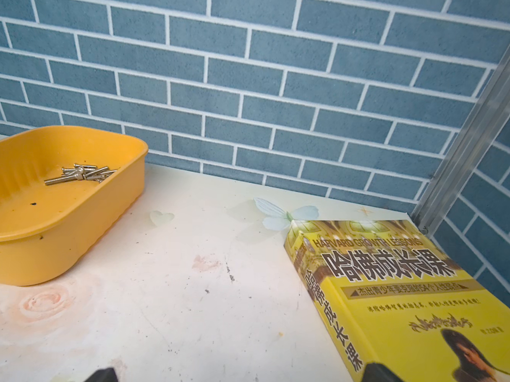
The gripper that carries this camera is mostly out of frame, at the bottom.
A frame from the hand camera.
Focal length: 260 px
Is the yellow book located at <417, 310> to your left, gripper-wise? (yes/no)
No
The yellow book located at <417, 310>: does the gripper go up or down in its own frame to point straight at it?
down
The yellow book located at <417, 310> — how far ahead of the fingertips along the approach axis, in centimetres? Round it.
11
